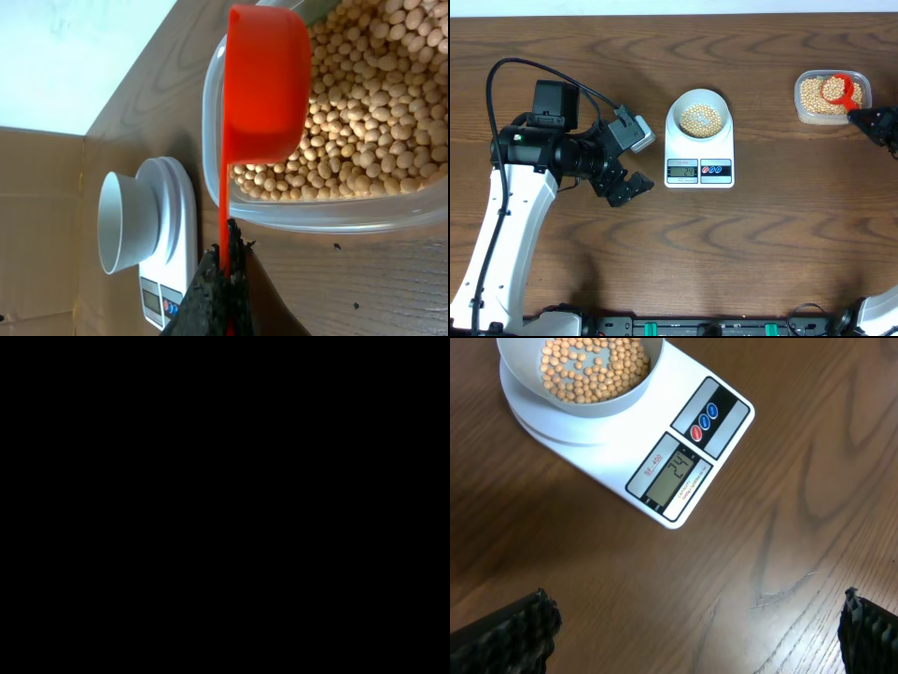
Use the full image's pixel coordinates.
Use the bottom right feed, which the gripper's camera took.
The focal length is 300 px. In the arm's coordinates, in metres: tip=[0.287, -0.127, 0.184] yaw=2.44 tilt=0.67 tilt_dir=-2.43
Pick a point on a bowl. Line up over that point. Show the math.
Bowl: at (578, 371)
Where the gripper would land: (674, 585)
Error right in the picture ≈ -0.088 m
Error up in the picture ≈ 0.176 m
Picture right, in the arm's axes = (cos(yaw), sin(yaw)) = (cos(2.44), sin(2.44)) = (-0.764, 0.645)
Picture up, in the arm's axes = (-sin(yaw), cos(yaw)) = (-0.645, -0.764)
Move = error right · picture right + error up · picture up = -0.088 · (-0.764, 0.645) + 0.176 · (-0.645, -0.764) = (-0.046, -0.191) m
Goal = tip + move = (0.287, -0.127) + (-0.046, -0.191) = (0.241, -0.318) m
Length of the move = √((-0.046)² + (-0.191)²) = 0.196 m
Lined up before moving (within 0.02 m)? 0.196 ≥ 0.02, so no
